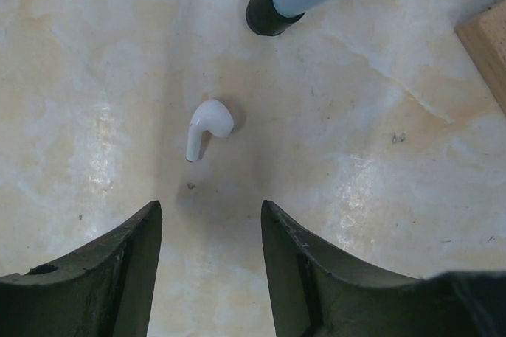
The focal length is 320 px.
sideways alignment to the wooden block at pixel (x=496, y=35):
0.11 metres right
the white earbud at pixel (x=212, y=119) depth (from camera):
0.15 metres
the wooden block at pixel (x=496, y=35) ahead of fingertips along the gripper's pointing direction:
0.04 metres
